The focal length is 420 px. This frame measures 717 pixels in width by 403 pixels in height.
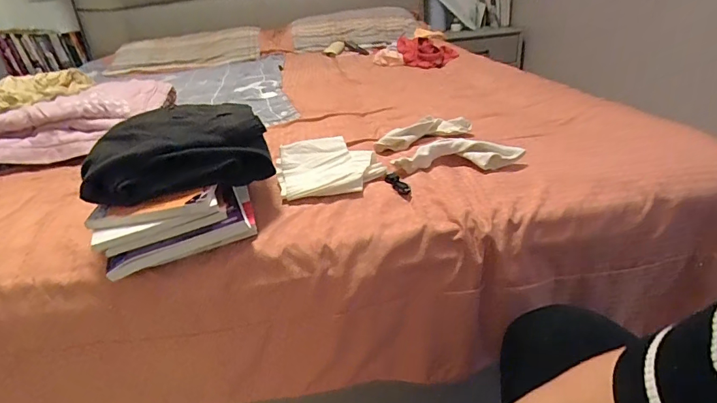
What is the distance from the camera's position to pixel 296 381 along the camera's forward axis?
0.596 metres

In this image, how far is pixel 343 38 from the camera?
7.728ft

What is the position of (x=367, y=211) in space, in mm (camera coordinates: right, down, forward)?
(12, 14, 572)

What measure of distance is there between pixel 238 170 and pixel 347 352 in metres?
0.287

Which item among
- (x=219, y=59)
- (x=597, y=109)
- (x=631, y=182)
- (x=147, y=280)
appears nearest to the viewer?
(x=147, y=280)

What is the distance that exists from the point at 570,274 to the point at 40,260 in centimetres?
70.2

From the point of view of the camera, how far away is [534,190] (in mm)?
600

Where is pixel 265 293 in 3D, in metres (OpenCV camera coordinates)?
(-0.121, 0.118, 0.541)

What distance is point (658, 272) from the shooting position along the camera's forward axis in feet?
1.957

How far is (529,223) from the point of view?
55.8cm

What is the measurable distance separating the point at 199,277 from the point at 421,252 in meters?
0.283

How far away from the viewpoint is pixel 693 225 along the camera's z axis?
22.85 inches

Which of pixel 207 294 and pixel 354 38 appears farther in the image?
pixel 354 38

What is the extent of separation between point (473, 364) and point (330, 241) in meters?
0.272

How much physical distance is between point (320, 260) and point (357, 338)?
0.126 meters

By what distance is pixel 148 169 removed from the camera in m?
0.507

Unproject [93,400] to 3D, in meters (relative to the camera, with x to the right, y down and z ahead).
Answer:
(-0.366, 0.275, 0.569)

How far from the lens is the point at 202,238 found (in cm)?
50.8

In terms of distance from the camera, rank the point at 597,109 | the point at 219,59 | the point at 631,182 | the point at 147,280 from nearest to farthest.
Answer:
1. the point at 147,280
2. the point at 631,182
3. the point at 597,109
4. the point at 219,59

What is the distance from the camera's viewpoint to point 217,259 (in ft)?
1.714

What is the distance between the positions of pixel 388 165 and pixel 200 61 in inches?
74.46

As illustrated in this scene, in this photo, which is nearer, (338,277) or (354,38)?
(338,277)
